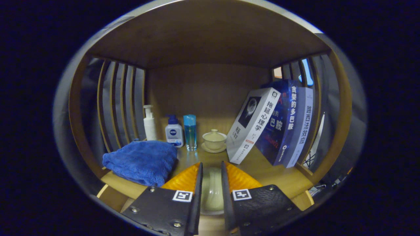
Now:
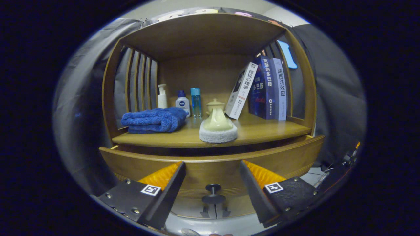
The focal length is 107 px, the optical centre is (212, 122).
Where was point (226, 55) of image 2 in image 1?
[235, 66]
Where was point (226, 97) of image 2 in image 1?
[228, 124]
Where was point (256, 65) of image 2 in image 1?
[279, 94]
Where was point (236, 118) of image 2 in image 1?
[238, 163]
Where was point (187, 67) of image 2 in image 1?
[182, 78]
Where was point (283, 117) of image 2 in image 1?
[291, 165]
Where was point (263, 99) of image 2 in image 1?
[276, 143]
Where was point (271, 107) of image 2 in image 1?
[283, 154]
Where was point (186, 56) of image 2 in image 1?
[182, 63]
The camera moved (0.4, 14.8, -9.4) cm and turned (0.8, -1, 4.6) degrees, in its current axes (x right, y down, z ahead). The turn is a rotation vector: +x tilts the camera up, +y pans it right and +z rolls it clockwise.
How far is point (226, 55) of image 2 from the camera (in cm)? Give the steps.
Match in image 1: (235, 66)
Lens distortion: too large to triangulate
Estimated depth: about 46.6 cm
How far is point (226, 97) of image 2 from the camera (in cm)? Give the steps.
Match in image 1: (228, 124)
Lens distortion: too large to triangulate
Estimated depth: about 52.3 cm
